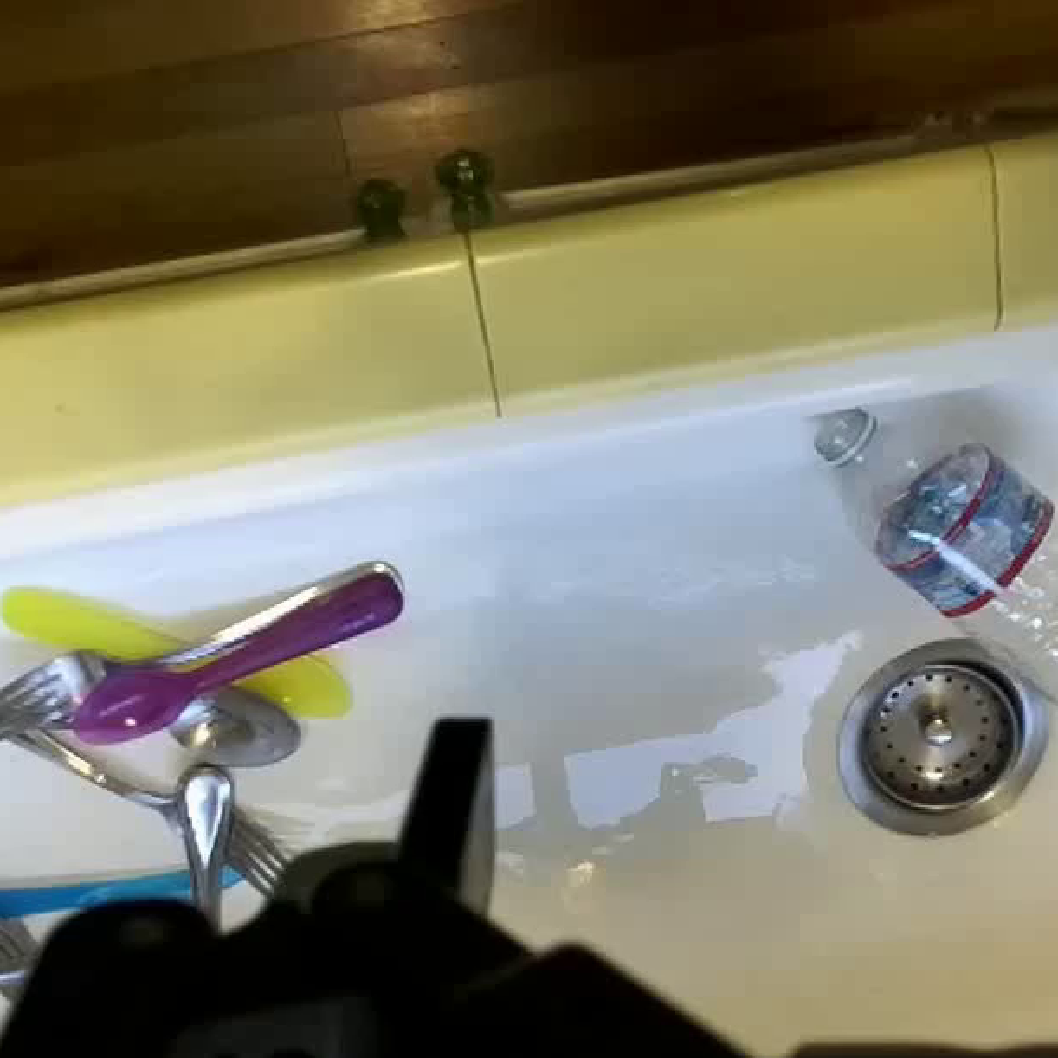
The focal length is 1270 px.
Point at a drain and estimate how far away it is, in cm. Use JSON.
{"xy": [944, 729], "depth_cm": 64.8}
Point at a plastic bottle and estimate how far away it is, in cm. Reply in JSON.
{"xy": [960, 525], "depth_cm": 56.9}
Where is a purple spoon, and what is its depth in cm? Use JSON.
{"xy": [135, 703], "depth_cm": 57.5}
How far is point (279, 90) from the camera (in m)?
1.139
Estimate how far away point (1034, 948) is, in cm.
70.7
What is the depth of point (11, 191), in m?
1.145
